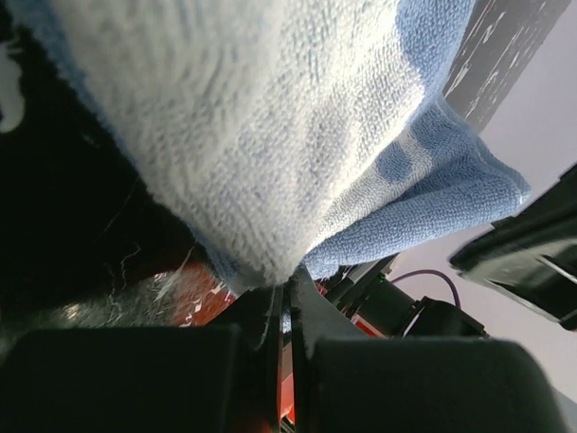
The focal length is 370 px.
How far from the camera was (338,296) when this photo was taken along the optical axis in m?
0.400

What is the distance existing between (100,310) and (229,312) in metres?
0.033

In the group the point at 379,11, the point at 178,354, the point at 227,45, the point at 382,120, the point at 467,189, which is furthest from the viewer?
the point at 467,189

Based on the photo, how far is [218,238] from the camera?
0.090m

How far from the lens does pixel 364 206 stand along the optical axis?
0.471 feet

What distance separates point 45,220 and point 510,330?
74.8cm

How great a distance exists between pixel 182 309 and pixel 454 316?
413 mm

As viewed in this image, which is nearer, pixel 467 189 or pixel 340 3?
pixel 340 3

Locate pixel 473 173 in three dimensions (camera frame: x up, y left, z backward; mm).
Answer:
(18, -78, -154)

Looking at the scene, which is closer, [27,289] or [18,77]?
[18,77]

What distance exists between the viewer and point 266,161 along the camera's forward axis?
0.088m

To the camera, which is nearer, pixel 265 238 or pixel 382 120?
pixel 265 238

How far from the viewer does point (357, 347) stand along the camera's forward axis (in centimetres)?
3.2

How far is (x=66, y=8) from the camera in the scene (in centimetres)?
4.5

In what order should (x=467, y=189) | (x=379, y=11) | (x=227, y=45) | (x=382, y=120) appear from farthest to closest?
(x=467, y=189) > (x=382, y=120) > (x=379, y=11) > (x=227, y=45)

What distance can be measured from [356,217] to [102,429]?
0.405ft

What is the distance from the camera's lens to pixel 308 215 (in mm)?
111

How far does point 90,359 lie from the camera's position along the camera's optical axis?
3.1 cm

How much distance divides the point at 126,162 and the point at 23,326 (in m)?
0.040

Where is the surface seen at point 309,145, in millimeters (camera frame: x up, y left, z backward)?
(19, -6, -99)

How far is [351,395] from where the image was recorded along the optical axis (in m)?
0.030

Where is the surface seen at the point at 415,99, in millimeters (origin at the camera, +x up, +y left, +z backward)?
(40, -44, -128)

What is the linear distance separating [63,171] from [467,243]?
0.157 m
